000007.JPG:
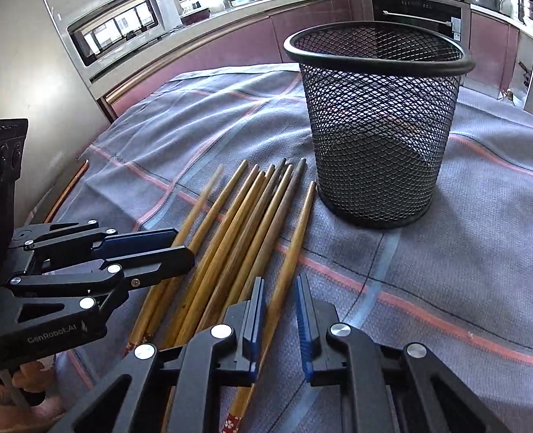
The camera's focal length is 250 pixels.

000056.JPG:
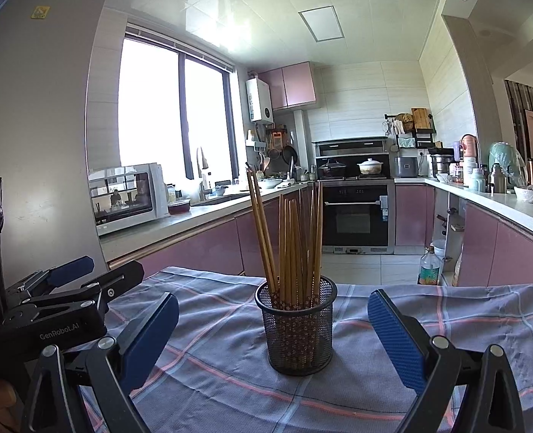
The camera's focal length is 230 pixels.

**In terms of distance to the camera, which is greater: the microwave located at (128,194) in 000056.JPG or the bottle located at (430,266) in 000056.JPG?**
bottle

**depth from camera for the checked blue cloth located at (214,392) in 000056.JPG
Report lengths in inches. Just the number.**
8.1

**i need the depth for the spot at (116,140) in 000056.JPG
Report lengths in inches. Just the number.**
43.8

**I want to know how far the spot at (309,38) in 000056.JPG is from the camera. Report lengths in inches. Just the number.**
72.9

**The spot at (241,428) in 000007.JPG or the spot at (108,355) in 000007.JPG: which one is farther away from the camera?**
spot at (108,355) in 000007.JPG

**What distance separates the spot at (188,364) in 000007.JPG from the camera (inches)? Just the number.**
2.4

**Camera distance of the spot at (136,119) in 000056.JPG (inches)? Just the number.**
53.5

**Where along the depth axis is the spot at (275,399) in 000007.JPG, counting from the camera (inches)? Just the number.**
3.7

